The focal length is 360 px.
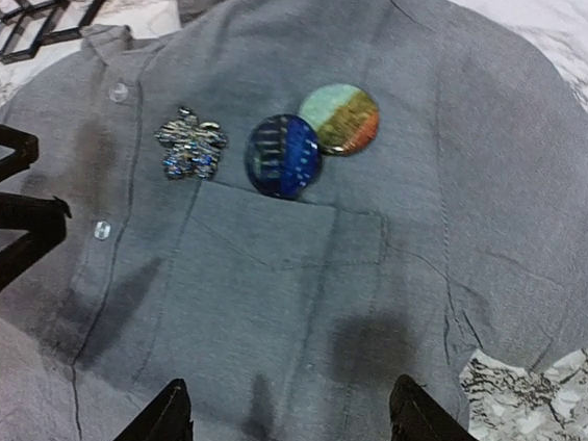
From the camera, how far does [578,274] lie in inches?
5.73

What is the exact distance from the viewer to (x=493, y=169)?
0.17 meters

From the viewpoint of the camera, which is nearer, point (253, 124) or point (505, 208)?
point (505, 208)

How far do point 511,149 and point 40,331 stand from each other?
12.43 inches

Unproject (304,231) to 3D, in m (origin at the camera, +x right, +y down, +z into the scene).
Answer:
(0.005, 0.005, 0.179)

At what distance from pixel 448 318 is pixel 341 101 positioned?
0.13 meters

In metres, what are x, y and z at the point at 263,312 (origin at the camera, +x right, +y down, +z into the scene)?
(-0.015, 0.046, 0.173)

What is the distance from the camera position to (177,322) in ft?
0.59

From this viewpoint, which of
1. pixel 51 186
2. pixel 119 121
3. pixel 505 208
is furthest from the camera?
pixel 51 186

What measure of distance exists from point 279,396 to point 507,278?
0.420 feet

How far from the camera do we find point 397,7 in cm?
20.4

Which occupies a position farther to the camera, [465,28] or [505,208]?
[465,28]

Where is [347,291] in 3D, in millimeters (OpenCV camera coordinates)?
(26, 35, 170)

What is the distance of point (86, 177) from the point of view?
0.20 metres

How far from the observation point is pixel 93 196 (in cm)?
20.6

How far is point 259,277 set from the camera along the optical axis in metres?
0.18

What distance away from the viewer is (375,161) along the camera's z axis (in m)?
0.18

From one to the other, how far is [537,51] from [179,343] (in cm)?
28.9

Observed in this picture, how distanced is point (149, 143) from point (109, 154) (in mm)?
29

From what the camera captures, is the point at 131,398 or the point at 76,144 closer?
the point at 131,398

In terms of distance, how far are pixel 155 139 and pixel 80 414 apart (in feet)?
0.59

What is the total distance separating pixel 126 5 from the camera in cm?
25.7

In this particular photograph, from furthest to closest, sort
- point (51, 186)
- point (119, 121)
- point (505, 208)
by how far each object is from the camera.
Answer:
point (51, 186) → point (119, 121) → point (505, 208)
